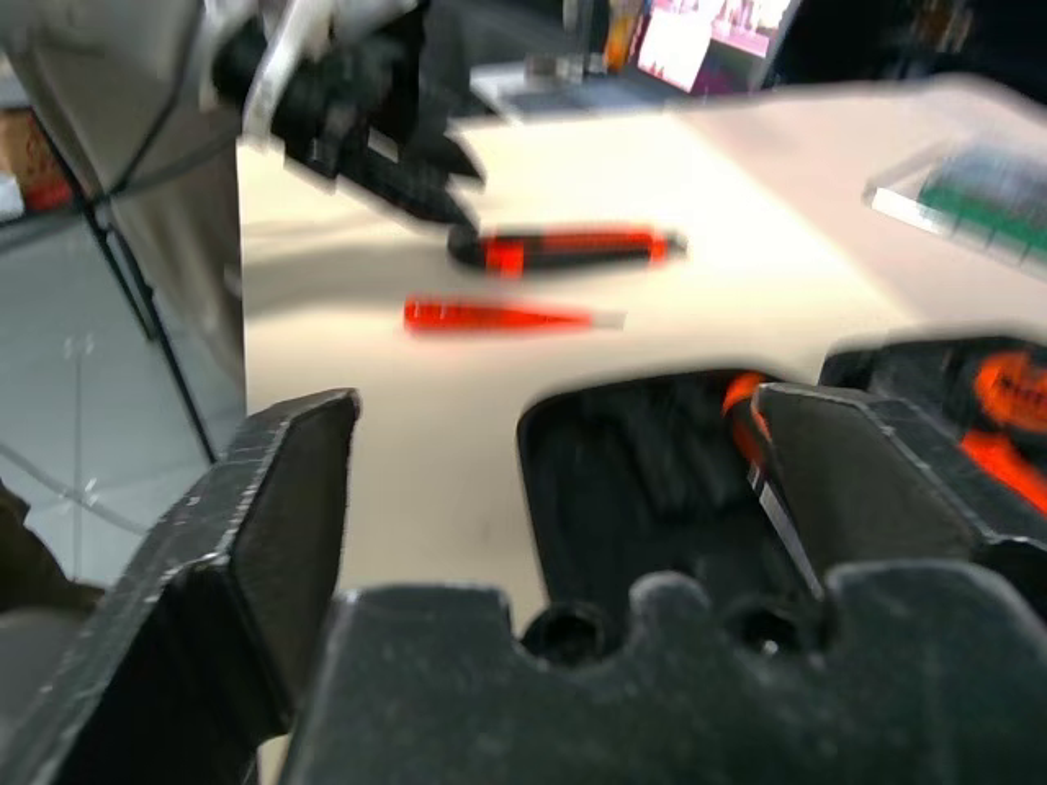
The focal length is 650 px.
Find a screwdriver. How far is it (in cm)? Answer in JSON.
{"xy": [511, 254], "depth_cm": 38.5}
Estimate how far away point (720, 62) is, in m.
0.867
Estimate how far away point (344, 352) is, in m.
0.339
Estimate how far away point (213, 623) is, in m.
0.058
